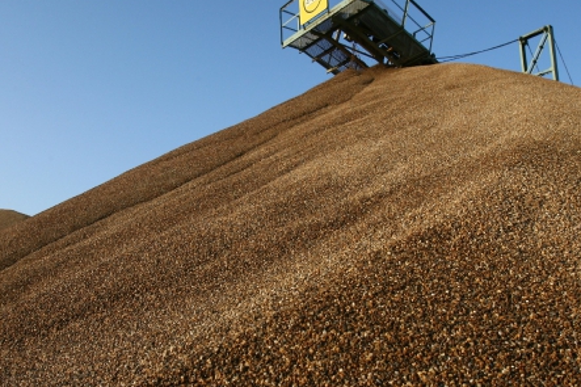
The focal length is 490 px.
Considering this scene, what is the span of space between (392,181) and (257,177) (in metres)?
3.92

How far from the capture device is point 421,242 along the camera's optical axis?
6.59 m

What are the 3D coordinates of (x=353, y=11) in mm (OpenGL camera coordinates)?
(2286, 6655, -18388)

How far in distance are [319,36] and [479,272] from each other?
1598cm

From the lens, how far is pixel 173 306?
6.87 meters

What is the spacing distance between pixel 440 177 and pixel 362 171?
179 centimetres

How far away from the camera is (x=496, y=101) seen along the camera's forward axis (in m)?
12.4

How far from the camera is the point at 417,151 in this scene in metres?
10.4

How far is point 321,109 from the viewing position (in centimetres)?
1737

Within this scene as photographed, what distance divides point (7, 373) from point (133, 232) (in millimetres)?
4786

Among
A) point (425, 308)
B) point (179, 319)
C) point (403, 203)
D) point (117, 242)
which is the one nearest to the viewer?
point (425, 308)

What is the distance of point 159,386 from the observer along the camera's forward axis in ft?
15.7

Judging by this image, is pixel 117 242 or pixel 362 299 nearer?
pixel 362 299

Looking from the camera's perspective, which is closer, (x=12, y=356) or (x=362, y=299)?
(x=362, y=299)

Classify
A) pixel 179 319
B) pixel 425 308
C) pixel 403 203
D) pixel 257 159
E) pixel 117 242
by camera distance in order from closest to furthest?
1. pixel 425 308
2. pixel 179 319
3. pixel 403 203
4. pixel 117 242
5. pixel 257 159

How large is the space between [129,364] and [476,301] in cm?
395

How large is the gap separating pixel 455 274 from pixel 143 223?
24.5 ft

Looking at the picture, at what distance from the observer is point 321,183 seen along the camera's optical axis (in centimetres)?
1006

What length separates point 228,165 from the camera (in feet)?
46.0

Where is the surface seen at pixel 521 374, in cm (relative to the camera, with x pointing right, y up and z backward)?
(200, -157, -421)

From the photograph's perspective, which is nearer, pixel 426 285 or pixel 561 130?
pixel 426 285

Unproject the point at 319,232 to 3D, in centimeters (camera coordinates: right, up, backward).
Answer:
(47, -65, -798)

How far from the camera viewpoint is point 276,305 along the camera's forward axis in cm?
589
